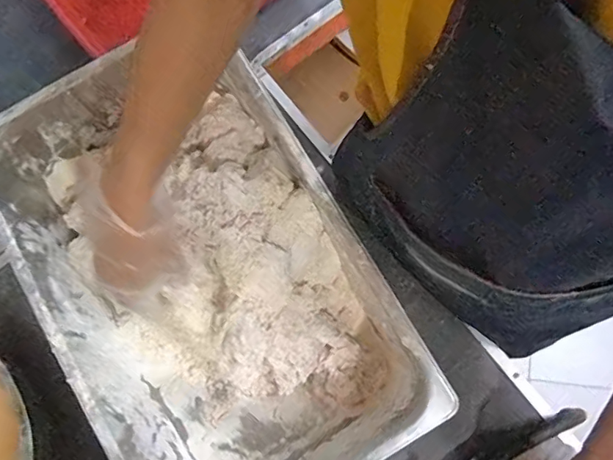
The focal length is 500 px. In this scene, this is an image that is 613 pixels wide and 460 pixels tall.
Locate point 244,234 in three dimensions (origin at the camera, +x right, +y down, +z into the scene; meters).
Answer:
(-0.069, 0.005, 0.576)

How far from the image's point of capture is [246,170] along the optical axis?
0.627 meters

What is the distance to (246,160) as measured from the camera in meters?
0.632

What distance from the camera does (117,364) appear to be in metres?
0.588

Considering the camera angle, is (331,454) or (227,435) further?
(227,435)

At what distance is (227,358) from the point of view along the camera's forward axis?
1.923 ft

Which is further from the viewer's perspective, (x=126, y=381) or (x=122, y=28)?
(x=122, y=28)

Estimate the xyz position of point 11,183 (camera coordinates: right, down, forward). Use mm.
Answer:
(-356, -55, 636)

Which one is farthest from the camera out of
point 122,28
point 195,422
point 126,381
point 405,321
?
point 122,28

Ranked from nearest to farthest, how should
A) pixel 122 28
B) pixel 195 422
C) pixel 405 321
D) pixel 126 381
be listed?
pixel 405 321 < pixel 126 381 < pixel 195 422 < pixel 122 28

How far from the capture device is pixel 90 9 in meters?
0.797

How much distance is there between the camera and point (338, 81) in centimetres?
112.0

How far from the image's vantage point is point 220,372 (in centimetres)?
64.0

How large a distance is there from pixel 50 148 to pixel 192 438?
1.334ft

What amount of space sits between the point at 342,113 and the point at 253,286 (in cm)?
65.5

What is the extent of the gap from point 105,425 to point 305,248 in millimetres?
278

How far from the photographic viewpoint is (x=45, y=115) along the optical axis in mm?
607

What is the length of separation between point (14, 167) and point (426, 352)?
1.740ft

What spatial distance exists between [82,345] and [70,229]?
0.574 ft

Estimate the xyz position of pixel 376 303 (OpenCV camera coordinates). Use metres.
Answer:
(0.082, 0.086, 0.584)

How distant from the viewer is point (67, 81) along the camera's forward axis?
23.20 inches

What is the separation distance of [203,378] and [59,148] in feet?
1.136
